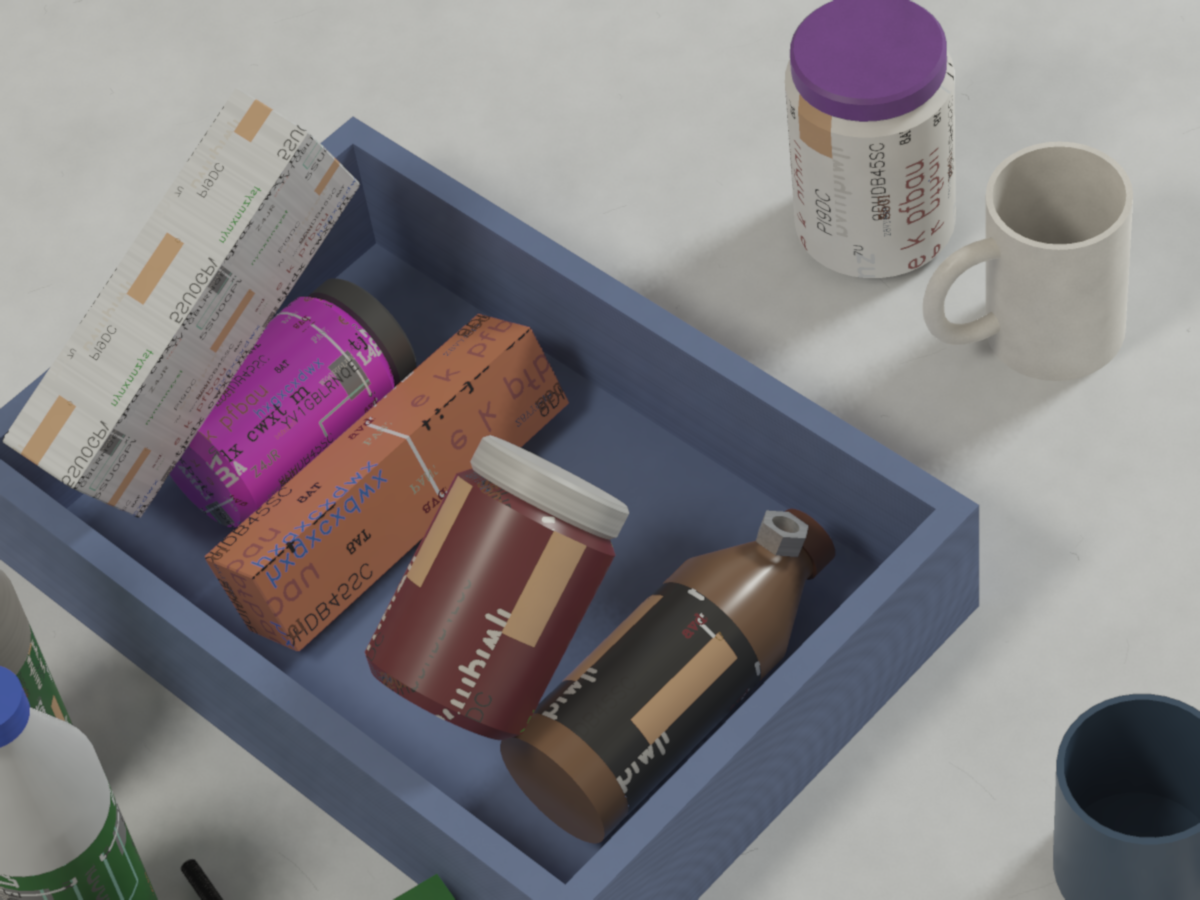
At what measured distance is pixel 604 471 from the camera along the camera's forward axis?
56.31 inches

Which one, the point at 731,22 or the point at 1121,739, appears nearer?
the point at 1121,739

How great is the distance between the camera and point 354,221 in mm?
1509

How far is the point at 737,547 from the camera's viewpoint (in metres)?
1.337

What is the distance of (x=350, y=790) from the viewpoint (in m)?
1.287

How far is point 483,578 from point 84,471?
7.26 inches

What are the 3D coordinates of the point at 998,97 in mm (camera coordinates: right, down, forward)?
(201, -178, 1556)

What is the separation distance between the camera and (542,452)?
1441mm

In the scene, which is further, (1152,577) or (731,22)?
(731,22)

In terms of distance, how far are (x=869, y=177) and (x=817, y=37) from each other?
69 mm

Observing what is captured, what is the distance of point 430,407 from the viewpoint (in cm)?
139.3

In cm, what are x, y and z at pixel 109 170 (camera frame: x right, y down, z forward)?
(-25.2, -14.4, 158.6)

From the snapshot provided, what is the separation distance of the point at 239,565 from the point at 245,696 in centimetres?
7.3

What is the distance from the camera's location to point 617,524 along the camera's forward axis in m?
1.259

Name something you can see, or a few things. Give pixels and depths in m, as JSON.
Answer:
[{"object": "bottle", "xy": [661, 683], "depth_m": 1.288}, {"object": "nut", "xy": [782, 533], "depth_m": 1.323}]

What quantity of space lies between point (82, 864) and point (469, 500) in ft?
0.689

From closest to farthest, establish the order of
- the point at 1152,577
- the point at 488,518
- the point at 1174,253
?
1. the point at 488,518
2. the point at 1152,577
3. the point at 1174,253

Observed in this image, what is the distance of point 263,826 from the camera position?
1.333m
